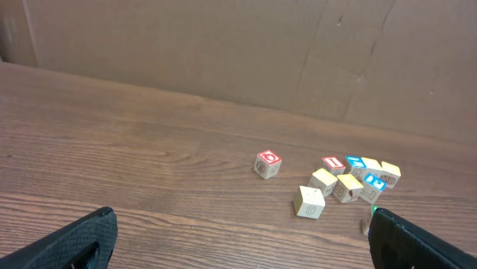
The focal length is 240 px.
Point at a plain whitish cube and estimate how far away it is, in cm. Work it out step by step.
Location: (323, 180)
Endpoints: (312, 175), (332, 188)
Size in pixels = sqrt((332 - 312)^2 + (188 - 175)^2) = 24 px
Actual size: about 3.7 cm
Distance = focal length * actual size / size in pixels = 240 * 3.7 / 24 = 37.0 cm
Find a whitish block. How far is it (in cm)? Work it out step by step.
Location: (308, 201)
Endpoints: (293, 200), (324, 205)
Size in pixels = sqrt((324 - 293)^2 + (205 - 200)^2) = 31 px
Actual size: about 4.2 cm
Distance = focal length * actual size / size in pixels = 240 * 4.2 / 31 = 32.5 cm
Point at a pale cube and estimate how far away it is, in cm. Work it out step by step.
Location: (348, 187)
Endpoints: (337, 180), (356, 199)
Size in pixels = sqrt((356 - 337)^2 + (199 - 180)^2) = 27 px
Actual size: about 4.2 cm
Distance = focal length * actual size / size in pixels = 240 * 4.2 / 27 = 37.3 cm
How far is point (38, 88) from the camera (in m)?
0.499
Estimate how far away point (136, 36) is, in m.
0.543
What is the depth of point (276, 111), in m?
0.622
